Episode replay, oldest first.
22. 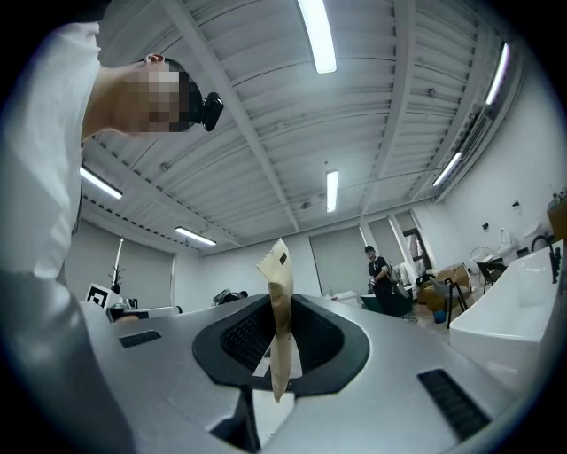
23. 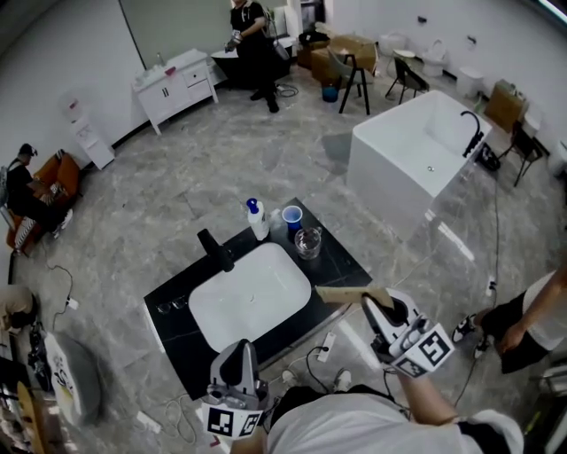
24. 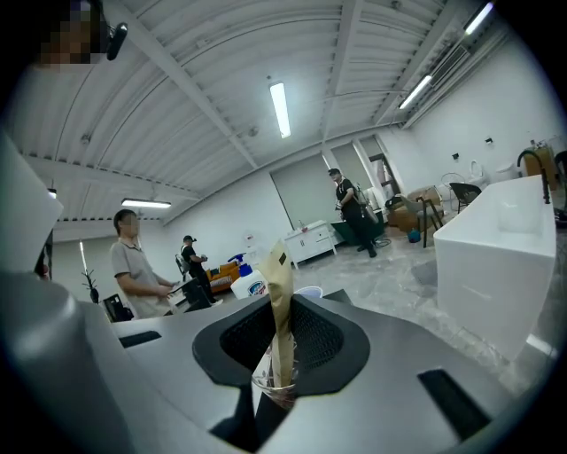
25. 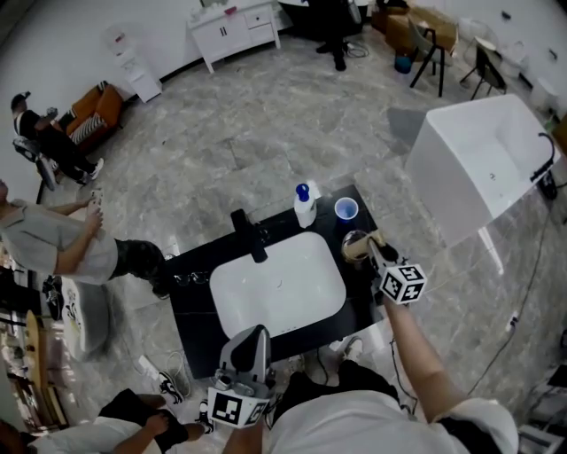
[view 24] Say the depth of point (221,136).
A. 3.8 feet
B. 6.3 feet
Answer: B.
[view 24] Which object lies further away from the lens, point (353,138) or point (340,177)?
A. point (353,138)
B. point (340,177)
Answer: A.
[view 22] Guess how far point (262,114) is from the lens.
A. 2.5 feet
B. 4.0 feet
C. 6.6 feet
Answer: B.
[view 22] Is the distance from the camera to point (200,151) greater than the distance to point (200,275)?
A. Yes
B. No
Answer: B.
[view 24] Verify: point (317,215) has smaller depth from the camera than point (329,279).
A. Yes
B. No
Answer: B.
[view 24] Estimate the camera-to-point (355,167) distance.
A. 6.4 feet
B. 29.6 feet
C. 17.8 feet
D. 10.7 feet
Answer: D.
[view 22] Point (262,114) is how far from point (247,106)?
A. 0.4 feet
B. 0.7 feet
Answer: B.
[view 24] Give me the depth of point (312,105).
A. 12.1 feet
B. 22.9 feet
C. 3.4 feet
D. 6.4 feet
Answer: D.
